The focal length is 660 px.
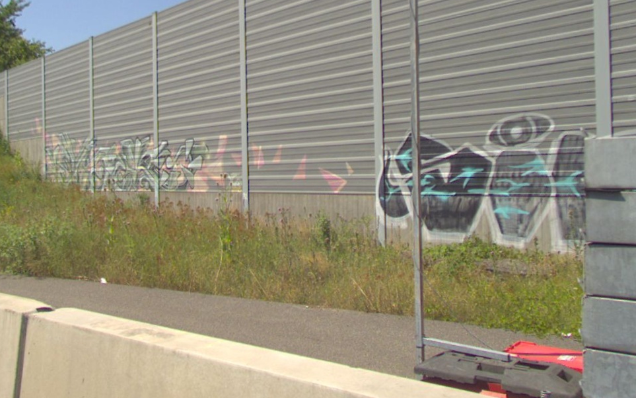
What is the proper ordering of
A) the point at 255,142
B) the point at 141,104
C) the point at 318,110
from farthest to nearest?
the point at 141,104, the point at 255,142, the point at 318,110

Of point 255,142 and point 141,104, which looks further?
point 141,104

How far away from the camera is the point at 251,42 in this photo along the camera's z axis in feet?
49.7

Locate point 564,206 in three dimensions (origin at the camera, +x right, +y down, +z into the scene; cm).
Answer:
(360, 10, 1041)

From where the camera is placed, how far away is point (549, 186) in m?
10.5

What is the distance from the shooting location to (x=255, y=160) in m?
15.2

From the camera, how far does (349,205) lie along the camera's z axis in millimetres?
13274

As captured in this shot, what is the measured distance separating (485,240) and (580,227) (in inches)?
71.1

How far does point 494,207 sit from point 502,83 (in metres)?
1.94

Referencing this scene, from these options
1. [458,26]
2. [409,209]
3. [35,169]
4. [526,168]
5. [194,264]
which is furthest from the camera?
[35,169]

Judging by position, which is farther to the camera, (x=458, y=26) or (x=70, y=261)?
(x=458, y=26)

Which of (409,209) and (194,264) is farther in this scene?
(409,209)

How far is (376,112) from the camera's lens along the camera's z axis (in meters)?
12.7

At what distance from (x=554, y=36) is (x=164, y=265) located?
6.64 metres

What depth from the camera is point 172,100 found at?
17.6 metres

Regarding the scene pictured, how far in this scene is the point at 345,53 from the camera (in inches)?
520

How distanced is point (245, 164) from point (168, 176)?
3489 mm

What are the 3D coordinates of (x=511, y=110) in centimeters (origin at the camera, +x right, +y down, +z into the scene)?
(300, -137, 1087)

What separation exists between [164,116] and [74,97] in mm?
5849

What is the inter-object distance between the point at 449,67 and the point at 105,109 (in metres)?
12.6

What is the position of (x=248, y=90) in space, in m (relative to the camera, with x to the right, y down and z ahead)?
(-1.64, -2.47, 15.30)

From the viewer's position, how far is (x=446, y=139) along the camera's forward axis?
1173 cm

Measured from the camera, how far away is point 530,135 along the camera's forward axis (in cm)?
1074
